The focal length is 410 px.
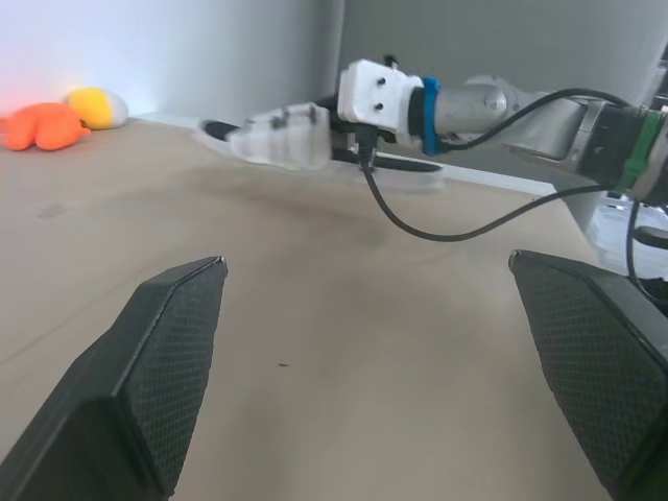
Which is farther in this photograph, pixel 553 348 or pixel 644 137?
pixel 644 137

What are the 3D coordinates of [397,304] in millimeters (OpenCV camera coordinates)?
(47, 42, 312)

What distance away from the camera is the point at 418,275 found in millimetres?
357

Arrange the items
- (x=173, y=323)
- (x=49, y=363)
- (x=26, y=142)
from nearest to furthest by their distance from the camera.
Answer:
(x=173, y=323) → (x=49, y=363) → (x=26, y=142)

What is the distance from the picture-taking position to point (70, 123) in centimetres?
57.4

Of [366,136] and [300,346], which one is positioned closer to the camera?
[300,346]

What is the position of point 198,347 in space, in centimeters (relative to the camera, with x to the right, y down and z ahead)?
(-2.8, 2.0, 8.3)

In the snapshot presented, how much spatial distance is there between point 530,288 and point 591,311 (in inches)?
0.91

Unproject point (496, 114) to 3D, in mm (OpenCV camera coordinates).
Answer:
(125, -105, 319)

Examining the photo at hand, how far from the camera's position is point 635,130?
28.6 cm

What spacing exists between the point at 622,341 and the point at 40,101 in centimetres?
74.7

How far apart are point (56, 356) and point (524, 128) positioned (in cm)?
35.4

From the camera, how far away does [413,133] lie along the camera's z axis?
13.94 inches

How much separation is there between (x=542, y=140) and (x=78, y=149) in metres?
0.590

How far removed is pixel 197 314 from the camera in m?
0.083

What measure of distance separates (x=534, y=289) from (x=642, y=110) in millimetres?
278

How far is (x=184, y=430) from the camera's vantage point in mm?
74

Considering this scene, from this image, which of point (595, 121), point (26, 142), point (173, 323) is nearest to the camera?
point (173, 323)

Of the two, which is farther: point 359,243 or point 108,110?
point 108,110

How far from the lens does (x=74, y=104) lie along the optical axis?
0.628 m

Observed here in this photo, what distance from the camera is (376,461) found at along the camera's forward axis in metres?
0.188

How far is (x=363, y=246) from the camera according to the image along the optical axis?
39.2cm

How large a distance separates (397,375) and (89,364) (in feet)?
0.671
